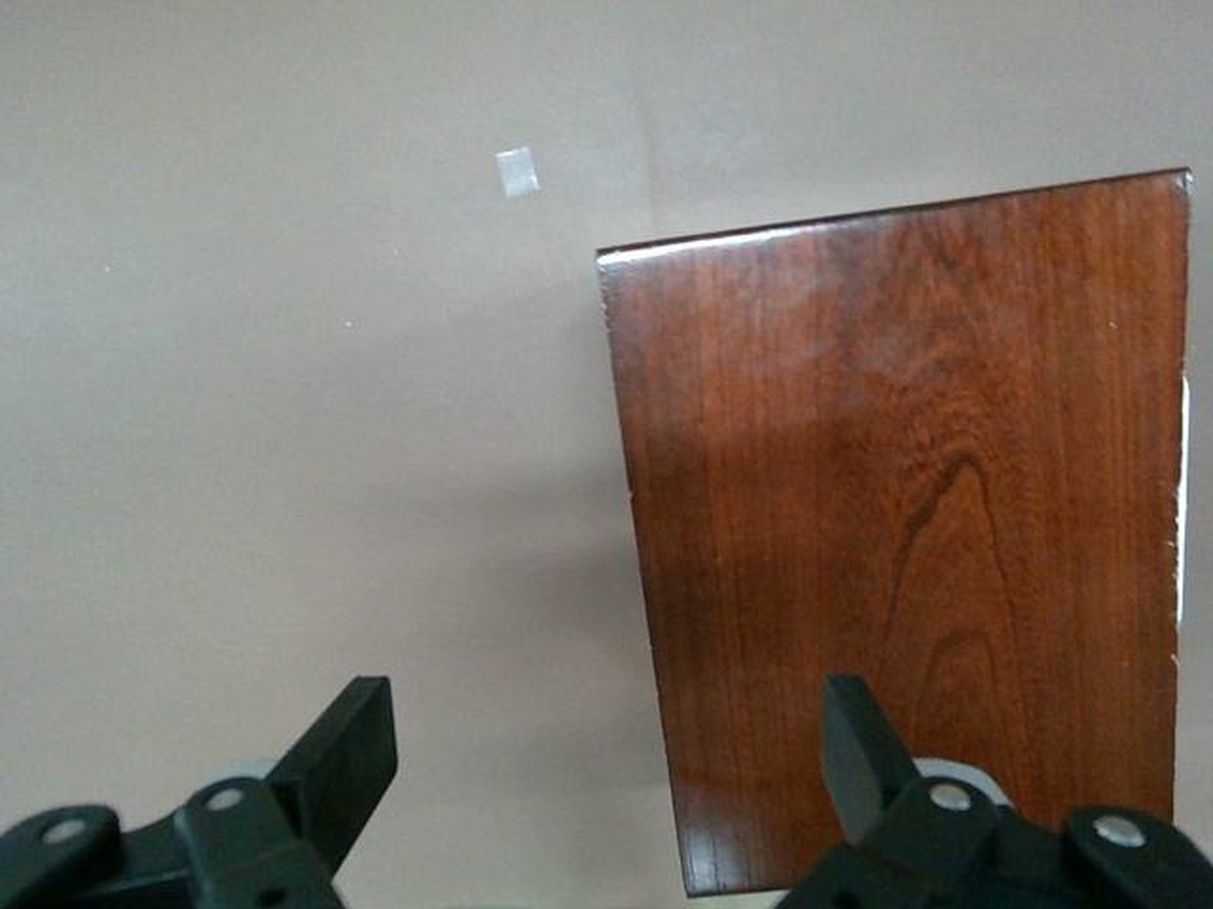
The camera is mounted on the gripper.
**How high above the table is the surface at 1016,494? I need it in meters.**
It's 0.208 m up.

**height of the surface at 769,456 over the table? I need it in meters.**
It's 0.210 m up.

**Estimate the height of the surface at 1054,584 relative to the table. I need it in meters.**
Its height is 0.207 m.

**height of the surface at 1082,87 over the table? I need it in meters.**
It's 0.000 m up.

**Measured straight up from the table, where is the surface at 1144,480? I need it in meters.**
Its height is 0.207 m.

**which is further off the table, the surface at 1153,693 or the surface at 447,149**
The surface at 1153,693 is higher.

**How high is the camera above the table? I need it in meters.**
The camera is at 0.543 m.

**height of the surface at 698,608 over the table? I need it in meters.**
It's 0.210 m up.

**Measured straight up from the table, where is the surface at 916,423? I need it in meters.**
It's 0.209 m up.

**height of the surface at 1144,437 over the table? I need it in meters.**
It's 0.207 m up.

